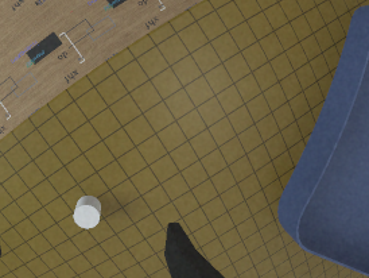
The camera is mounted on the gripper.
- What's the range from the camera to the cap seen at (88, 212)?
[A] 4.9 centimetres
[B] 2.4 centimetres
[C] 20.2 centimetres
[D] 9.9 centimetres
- [C] 20.2 centimetres
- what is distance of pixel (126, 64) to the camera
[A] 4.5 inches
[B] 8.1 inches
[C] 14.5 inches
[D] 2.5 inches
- [B] 8.1 inches
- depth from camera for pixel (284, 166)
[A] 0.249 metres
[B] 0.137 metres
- [A] 0.249 metres
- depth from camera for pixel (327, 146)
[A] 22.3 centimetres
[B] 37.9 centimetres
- [A] 22.3 centimetres
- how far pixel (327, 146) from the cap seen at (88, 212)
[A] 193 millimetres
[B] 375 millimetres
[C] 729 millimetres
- [A] 193 millimetres
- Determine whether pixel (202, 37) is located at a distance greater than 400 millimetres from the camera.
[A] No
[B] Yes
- [A] No
